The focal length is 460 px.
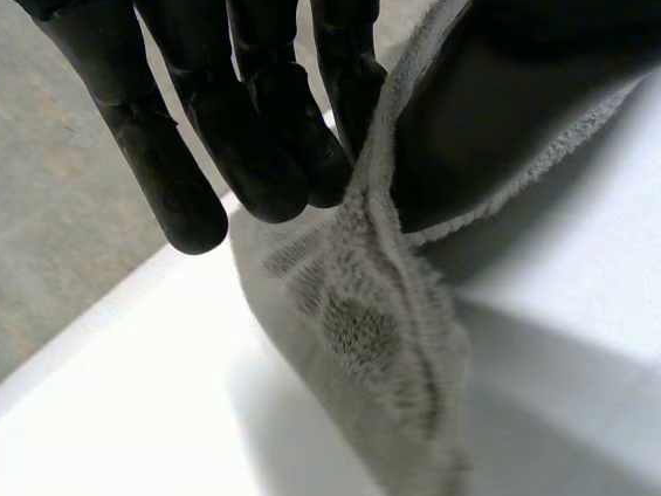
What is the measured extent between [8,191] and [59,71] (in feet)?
0.47

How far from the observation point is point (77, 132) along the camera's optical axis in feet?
1.70

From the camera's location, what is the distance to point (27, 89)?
49.1 cm

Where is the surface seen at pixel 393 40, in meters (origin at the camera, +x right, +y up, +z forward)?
(0.093, 0.306, 0.674)

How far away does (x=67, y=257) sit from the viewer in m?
0.53

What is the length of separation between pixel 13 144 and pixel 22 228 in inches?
3.66

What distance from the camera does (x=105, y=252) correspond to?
0.55 metres

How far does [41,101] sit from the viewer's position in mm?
498

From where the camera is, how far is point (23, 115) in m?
0.49

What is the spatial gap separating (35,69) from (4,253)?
8.10 inches

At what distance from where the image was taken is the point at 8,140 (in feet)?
1.61

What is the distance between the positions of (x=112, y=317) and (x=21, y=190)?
0.603ft

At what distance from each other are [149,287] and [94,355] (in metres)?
0.09

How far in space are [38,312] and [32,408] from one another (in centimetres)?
15.7

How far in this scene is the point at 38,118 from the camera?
49.9cm

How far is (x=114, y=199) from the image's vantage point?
545mm

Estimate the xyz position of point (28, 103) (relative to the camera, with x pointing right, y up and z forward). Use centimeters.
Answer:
(-33.0, 15.8, 49.3)

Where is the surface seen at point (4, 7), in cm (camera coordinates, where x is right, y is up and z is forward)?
(-34.2, 25.2, 47.2)
